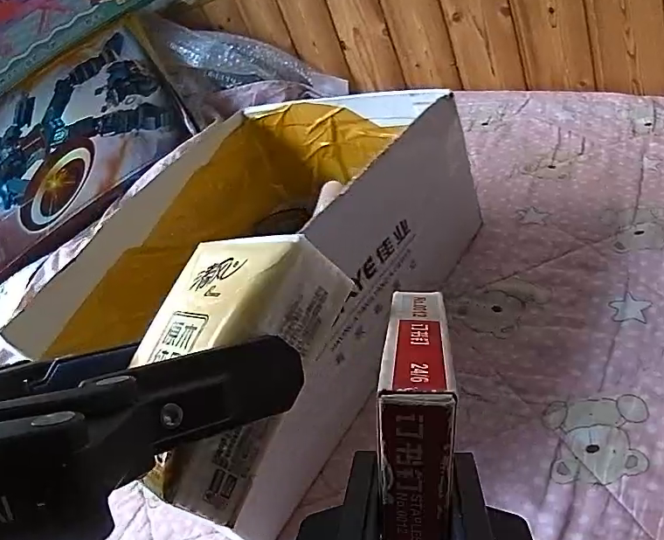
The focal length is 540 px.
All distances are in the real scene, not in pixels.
Please determine how far apart pixel (415, 147) and pixel (206, 225) are. Answer: ~9 inches
Looking at this photo, what's the depth of the staple box? Answer: ~4 inches
Which is the more distant of pixel (80, 536) and pixel (611, 432)? Answer: pixel (611, 432)
